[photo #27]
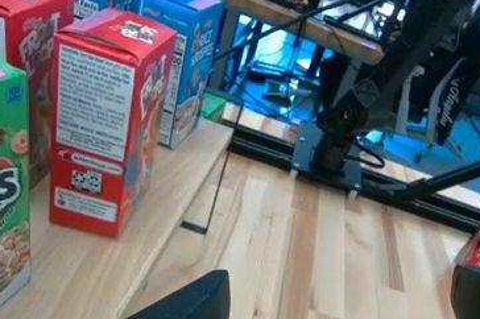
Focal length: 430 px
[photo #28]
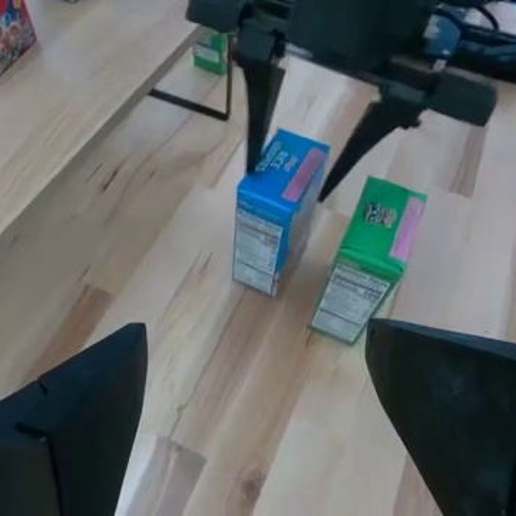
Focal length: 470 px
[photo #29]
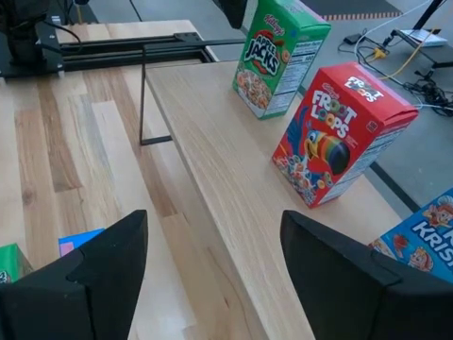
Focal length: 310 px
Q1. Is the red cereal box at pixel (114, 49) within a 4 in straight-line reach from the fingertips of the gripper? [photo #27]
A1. no

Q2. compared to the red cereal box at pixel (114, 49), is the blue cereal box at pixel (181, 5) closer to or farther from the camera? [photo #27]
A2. farther

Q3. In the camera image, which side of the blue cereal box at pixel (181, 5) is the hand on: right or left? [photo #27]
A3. right

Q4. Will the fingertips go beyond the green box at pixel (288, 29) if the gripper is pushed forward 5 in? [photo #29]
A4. no

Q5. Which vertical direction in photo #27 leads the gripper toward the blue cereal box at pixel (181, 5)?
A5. up

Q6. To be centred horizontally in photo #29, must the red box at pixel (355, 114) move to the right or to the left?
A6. left

